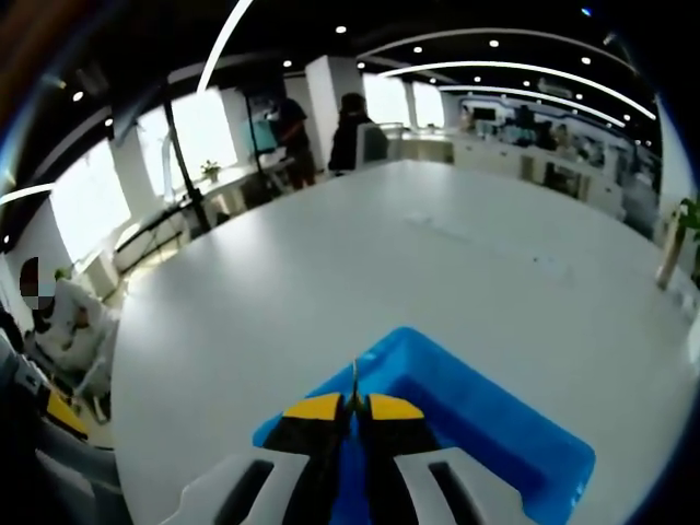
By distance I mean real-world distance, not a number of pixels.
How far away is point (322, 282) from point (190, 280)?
10.69 inches

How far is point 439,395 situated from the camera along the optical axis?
14.4 centimetres

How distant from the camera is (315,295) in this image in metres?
0.275

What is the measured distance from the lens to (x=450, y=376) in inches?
5.22

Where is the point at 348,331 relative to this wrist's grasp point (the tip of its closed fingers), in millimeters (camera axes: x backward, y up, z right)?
(-98, 10, -9)

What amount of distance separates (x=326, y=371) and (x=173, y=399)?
0.176m

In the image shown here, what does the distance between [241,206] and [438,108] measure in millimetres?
5282

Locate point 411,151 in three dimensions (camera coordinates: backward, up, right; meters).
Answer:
(-2.860, 1.824, 0.836)

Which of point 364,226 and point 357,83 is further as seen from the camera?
point 357,83

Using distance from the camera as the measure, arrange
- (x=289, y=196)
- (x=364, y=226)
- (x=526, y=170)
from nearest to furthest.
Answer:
1. (x=364, y=226)
2. (x=289, y=196)
3. (x=526, y=170)

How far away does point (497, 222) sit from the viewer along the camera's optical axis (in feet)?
1.217

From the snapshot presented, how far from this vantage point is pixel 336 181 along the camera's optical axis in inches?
29.46

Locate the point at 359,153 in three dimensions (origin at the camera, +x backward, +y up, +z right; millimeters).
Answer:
(-1310, 796, 40)

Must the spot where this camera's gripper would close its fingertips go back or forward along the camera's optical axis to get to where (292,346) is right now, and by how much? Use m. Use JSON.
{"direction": "forward", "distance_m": 0.091}

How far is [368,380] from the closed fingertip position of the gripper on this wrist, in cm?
2.0

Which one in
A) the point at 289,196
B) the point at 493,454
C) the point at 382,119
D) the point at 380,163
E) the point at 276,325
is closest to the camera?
the point at 493,454

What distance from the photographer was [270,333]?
235mm

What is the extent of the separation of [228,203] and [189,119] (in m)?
1.992

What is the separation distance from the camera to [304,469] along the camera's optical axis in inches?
1.84

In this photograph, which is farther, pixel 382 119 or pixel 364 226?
pixel 382 119

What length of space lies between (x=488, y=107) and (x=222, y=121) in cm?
482.4

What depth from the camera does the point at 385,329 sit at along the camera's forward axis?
22.0 centimetres

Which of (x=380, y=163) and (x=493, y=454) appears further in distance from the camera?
(x=380, y=163)

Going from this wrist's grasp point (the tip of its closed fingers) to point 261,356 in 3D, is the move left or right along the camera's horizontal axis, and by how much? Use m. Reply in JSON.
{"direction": "left", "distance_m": 0.095}

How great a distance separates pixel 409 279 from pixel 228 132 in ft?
13.937

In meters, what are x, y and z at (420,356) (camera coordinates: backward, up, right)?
(-0.148, -0.052, 0.046)

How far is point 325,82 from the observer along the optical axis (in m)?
2.533
